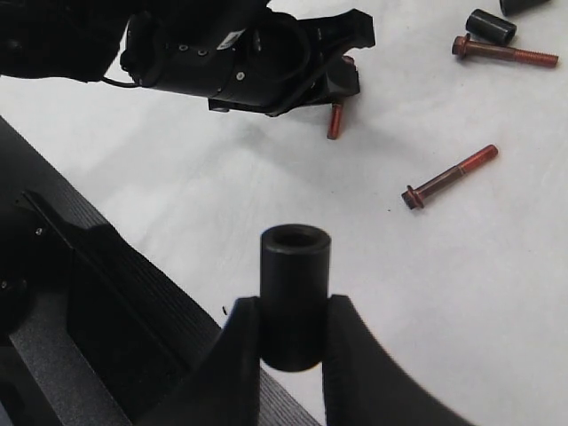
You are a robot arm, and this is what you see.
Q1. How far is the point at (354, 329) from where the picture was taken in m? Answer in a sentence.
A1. I'd estimate 0.095 m.

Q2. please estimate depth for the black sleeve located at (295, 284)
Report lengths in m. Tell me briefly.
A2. Looks like 0.102 m.

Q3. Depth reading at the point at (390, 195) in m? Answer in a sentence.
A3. That's 0.350 m.

